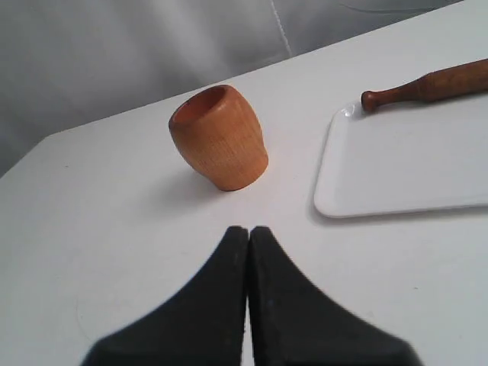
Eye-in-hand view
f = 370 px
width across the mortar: 9.8 cm
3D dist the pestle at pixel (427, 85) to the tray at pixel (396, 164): 11.0 cm
